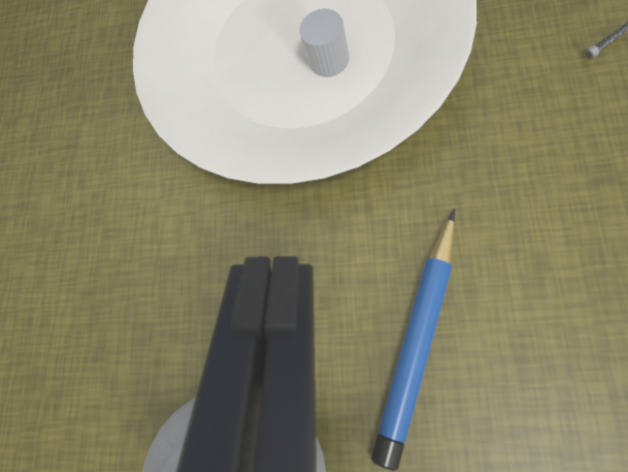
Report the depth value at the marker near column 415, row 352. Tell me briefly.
Its depth is about 0.199 metres.
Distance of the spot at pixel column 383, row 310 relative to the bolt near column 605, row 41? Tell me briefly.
It comes to 0.168 metres.
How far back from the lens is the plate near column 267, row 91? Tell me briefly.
Close to 0.262 metres.
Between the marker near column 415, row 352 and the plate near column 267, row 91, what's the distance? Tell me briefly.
My estimate is 0.156 metres.
